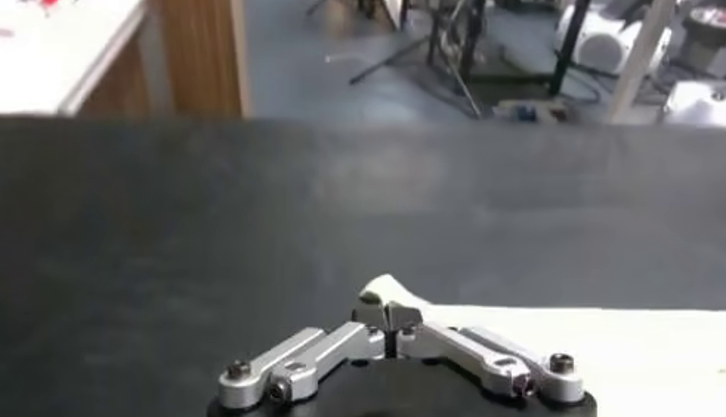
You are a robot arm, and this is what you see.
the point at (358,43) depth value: 107.3 inches
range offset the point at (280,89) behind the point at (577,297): 76.2 inches
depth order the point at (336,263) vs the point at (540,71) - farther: The point at (540,71)
